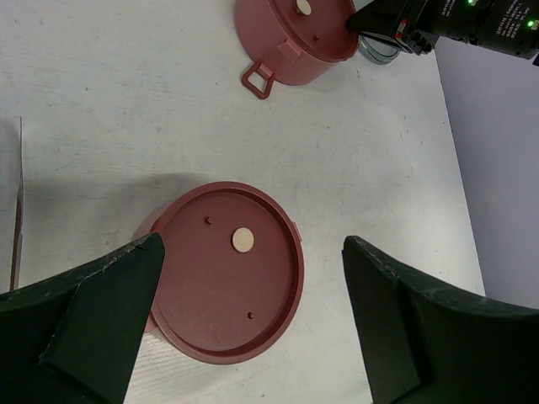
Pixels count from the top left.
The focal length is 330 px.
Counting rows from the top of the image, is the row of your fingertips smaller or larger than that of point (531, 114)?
larger
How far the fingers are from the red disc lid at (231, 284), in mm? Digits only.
135
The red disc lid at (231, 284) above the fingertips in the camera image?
no
